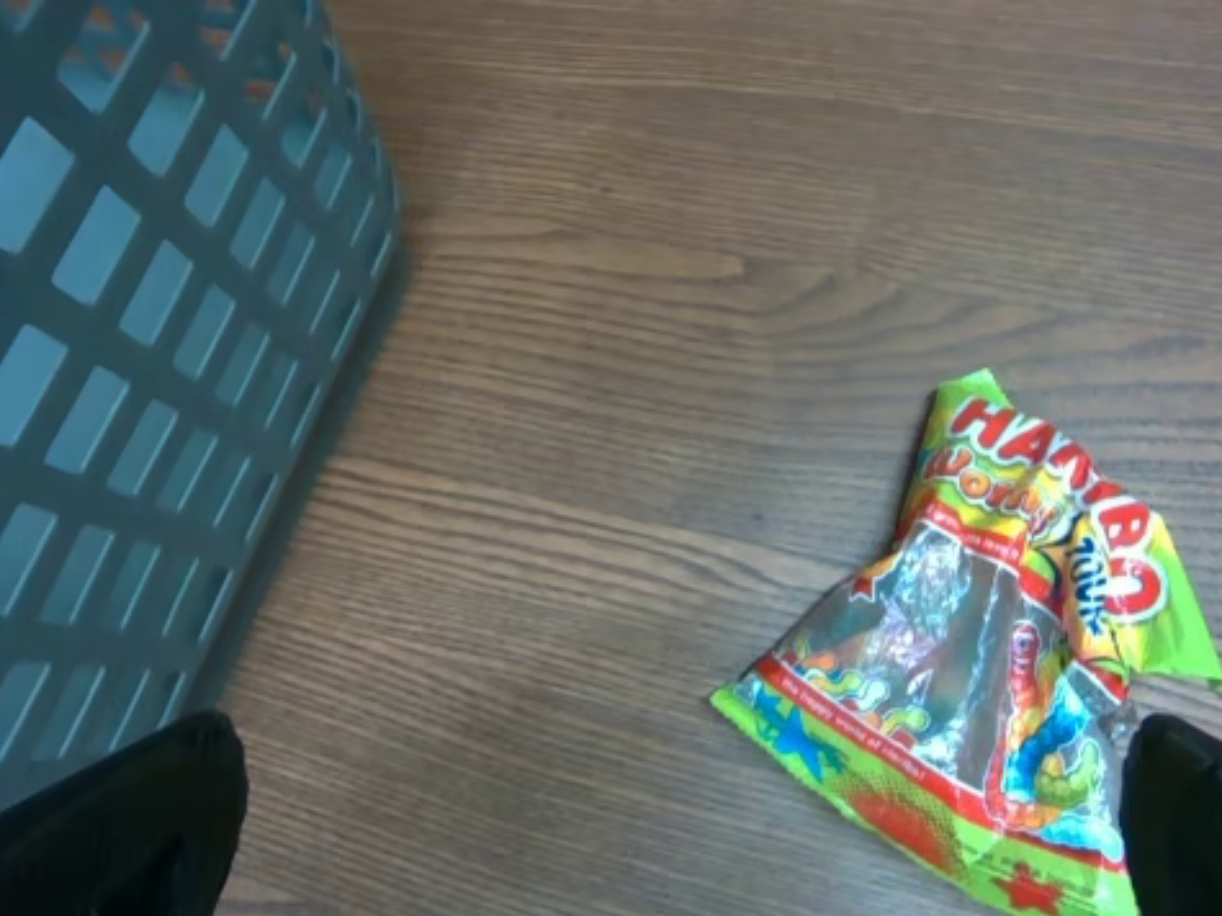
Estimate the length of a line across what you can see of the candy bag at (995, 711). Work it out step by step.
True size ≈ 13.4 cm
Edge pixels: (899, 844), (1145, 508)
Size in pixels = √((1145 - 899)² + (844 - 508)²) = 416 px
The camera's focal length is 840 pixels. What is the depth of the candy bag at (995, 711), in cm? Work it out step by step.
Distance from the camera = focal length × true size / size in pixels = 840 × 13.4 / 416 = 27.1 cm
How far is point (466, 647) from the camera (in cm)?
32.2
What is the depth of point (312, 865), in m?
0.30
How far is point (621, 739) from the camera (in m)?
0.31
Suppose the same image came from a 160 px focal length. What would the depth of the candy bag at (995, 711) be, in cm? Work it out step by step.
Distance from the camera = focal length × true size / size in pixels = 160 × 13.4 / 416 = 5.2 cm
